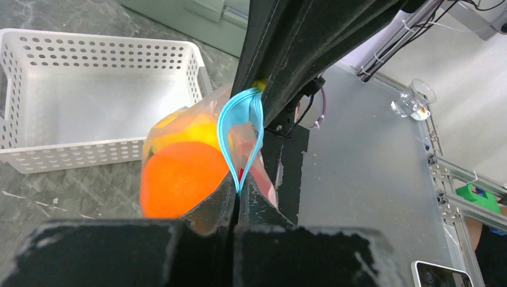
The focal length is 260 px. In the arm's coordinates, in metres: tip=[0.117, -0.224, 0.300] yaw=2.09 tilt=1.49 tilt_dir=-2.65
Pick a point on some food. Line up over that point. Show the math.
Food: pixel (180, 180)
Spot straight below the gripper: (242, 175)
Offset right in the image ≈ -0.032 m
Offset up in the image ≈ 0.004 m
Image right, in the arm's axes = (cos(yaw), sin(yaw)) = (cos(2.09), sin(2.09)) = (-0.496, 0.868)
Image up, in the arm's axes = (-sin(yaw), cos(yaw)) = (-0.868, -0.496)
Move = offset right × image right + offset up × image up = -0.032 × (-0.496, 0.868) + 0.004 × (-0.868, -0.496) = (0.012, -0.030) m
Target = tip + move = (0.117, -0.224) + (0.012, -0.030) = (0.129, -0.254) m
Distance to move = √(0.012² + (-0.030)²) = 0.032 m
Lined up to begin with (within 0.02 m)? 0.032 ≥ 0.02, so no
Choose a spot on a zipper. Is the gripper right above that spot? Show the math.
Zipper: pixel (223, 128)
Spot straight below the gripper: (242, 175)
Offset right in the image ≈ -0.022 m
Offset up in the image ≈ 0.000 m
Image right, in the arm's axes = (cos(yaw), sin(yaw)) = (cos(2.09), sin(2.09)) = (-0.496, 0.868)
Image up, in the arm's axes = (-sin(yaw), cos(yaw)) = (-0.868, -0.496)
Move = offset right × image right + offset up × image up = -0.022 × (-0.496, 0.868) + 0.000 × (-0.868, -0.496) = (0.011, -0.019) m
Target = tip + move = (0.117, -0.224) + (0.011, -0.019) = (0.128, -0.243) m
Distance to move = √(0.011² + (-0.019)²) = 0.022 m
Lined up (within 0.02 m)? 0.022 ≥ 0.02, so no
